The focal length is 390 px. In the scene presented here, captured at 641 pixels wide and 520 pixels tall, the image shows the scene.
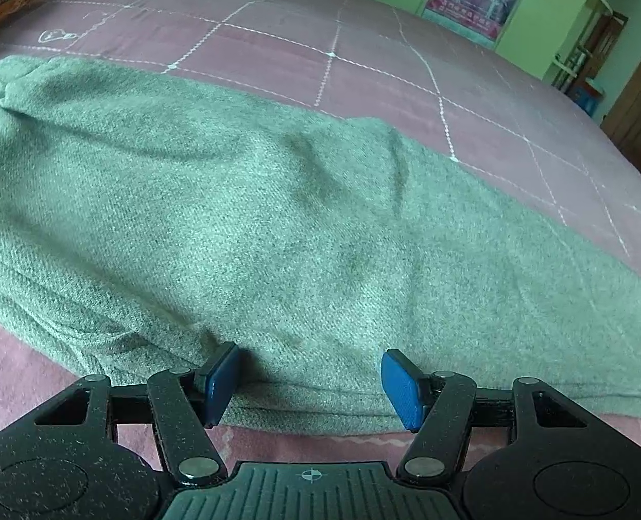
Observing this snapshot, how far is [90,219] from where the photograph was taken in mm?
159

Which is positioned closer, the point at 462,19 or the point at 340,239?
the point at 340,239

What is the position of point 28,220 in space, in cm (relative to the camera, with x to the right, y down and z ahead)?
(-13.7, -1.9, 14.3)

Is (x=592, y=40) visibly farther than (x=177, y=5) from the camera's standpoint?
Yes

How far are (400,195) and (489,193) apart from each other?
9.5 centimetres

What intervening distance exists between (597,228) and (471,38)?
1567mm

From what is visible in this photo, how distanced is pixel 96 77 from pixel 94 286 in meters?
0.175

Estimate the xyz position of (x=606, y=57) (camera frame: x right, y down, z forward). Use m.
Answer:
(3.985, -2.822, 3.683)

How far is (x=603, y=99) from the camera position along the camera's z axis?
3624 mm

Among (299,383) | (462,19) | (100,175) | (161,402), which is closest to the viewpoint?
(161,402)

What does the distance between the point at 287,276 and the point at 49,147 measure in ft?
0.513

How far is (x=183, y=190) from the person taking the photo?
18.8cm

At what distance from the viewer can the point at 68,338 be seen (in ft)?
0.415

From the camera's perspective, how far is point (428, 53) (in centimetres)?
63.8

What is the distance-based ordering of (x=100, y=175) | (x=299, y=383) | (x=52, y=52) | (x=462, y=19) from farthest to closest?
(x=462, y=19) > (x=52, y=52) > (x=100, y=175) > (x=299, y=383)

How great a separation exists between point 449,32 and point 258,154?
1.127 metres

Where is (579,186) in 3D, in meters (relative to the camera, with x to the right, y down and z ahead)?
(0.382, -0.109, 0.469)

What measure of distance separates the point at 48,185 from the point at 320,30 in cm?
49.2

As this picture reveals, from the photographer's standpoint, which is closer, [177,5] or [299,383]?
[299,383]

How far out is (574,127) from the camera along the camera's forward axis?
76.2 centimetres

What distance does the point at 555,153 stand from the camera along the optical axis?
0.522m

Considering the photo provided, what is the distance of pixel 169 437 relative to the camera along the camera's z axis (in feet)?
0.226

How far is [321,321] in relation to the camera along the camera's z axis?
16.6 cm
